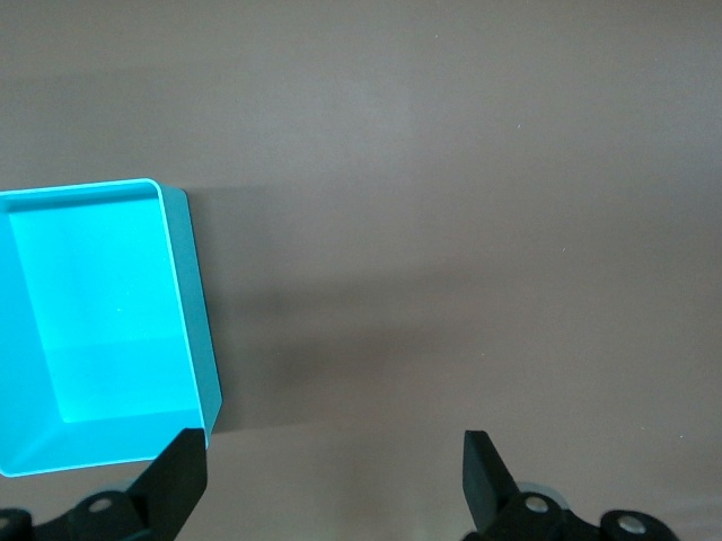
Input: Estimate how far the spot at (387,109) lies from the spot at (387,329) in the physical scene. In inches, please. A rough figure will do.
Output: 11 in
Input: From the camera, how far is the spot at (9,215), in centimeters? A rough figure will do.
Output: 54 cm
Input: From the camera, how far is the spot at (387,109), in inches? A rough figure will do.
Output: 21 in
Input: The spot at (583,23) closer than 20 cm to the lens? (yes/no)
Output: no
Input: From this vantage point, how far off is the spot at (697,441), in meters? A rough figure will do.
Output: 0.67 m
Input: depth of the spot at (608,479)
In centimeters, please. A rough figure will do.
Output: 67 cm
